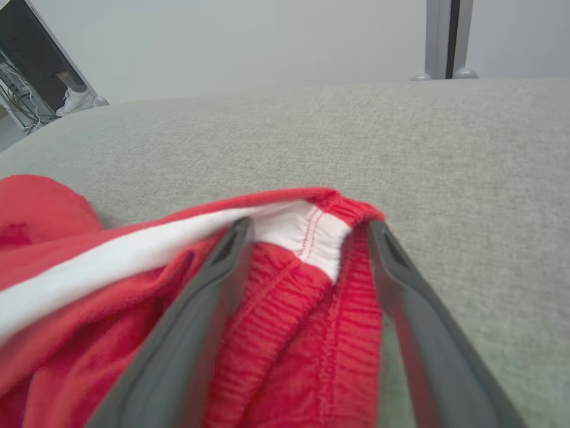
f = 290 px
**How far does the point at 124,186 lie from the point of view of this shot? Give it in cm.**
23.5

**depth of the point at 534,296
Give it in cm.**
9.2

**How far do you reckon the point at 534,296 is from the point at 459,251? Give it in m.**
0.029

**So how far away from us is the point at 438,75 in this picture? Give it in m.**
0.487

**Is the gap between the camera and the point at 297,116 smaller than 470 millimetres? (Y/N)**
Y

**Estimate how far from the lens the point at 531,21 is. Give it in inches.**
15.0

